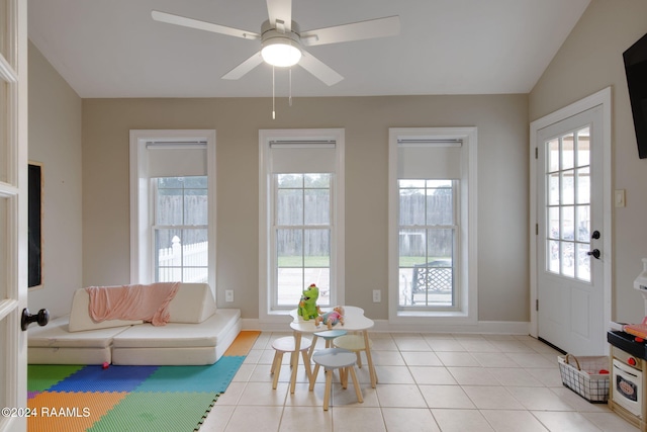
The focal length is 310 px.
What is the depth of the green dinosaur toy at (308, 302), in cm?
228.5
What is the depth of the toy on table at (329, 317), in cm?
219.9
